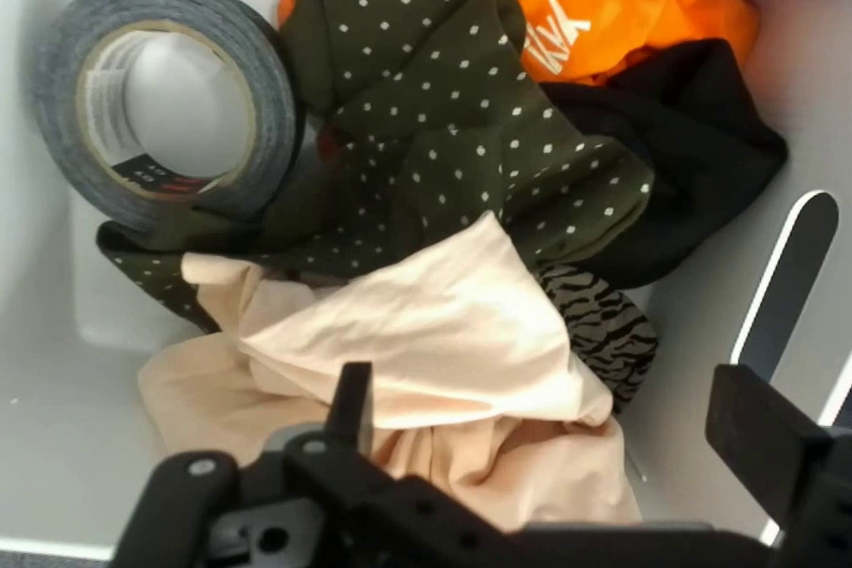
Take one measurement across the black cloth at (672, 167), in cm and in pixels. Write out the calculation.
Physical size ≈ 9.7 cm
Edge pixels: (640, 62), (696, 247)
Size in pixels = √((696 − 640)² + (247 − 62)²) = 193 px
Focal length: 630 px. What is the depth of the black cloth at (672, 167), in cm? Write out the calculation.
Depth = focal length × physical size ÷ size in pixels = 630 × 9.7 ÷ 193 = 31.7 cm
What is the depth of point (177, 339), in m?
0.404
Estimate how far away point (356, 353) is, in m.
0.285
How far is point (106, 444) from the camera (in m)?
0.353
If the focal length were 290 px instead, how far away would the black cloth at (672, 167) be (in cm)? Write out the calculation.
Depth = focal length × physical size ÷ size in pixels = 290 × 9.7 ÷ 193 = 14.6 cm
